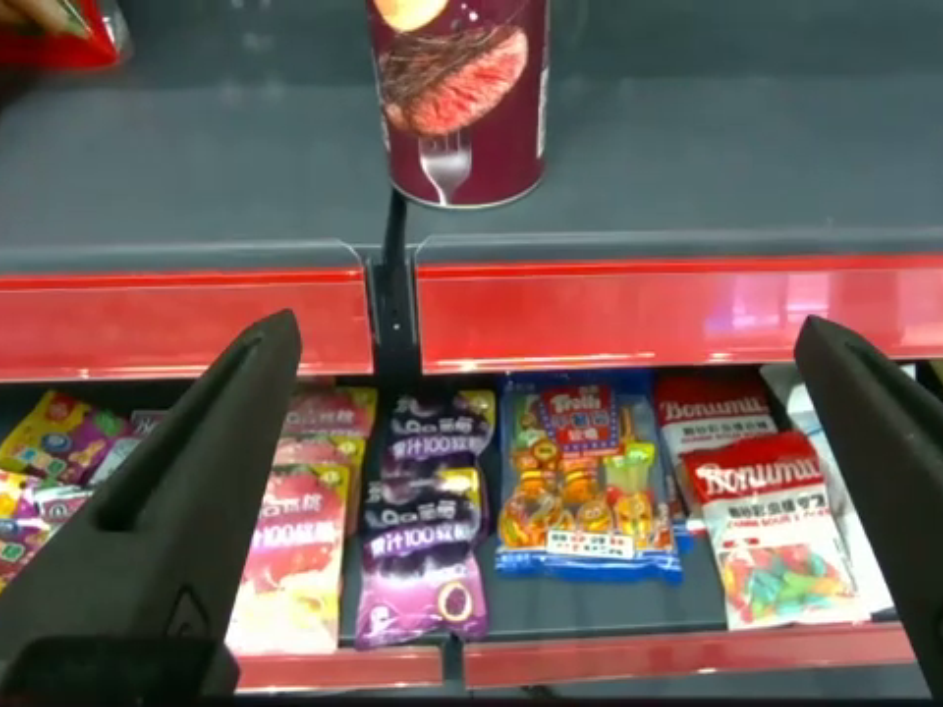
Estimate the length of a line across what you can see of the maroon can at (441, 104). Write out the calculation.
True size ≈ 5.8 cm
Opposite edges: (382, 104), (545, 104)
Size in the image = 545 - 382 = 163 px
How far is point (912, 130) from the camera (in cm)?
28.7
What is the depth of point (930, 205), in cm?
24.5
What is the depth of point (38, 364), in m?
0.240
